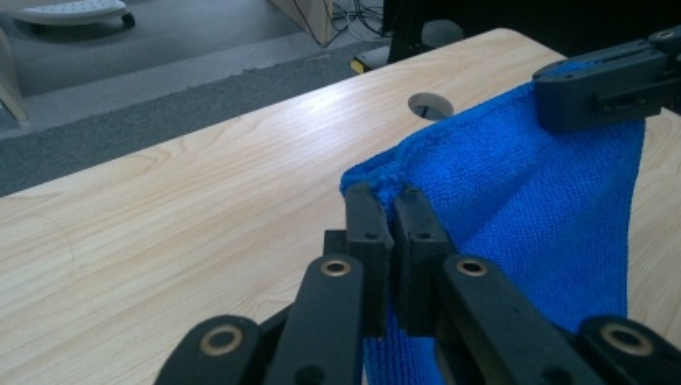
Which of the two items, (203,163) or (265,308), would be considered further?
(203,163)

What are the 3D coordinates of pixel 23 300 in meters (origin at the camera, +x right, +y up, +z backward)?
(-0.192, -0.065, -0.218)

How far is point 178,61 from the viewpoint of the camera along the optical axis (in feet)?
4.644

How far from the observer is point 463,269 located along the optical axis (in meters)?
0.068

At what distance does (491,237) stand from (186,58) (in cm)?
157.1

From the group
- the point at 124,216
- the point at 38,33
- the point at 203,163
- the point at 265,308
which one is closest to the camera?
the point at 265,308

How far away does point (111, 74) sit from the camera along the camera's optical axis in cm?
132.7

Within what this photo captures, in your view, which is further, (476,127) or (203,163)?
(203,163)

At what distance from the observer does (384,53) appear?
5.021ft

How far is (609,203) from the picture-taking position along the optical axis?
0.493 ft

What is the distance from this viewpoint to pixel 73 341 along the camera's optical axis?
0.674 ft

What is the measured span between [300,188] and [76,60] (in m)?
1.540

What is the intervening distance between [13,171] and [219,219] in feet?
3.642

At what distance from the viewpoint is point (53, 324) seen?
21.0 cm

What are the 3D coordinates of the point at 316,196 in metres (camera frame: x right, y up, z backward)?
(-0.019, -0.003, -0.288)

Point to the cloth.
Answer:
[522,208]

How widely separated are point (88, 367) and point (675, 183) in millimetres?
491

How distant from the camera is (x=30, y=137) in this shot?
1096mm
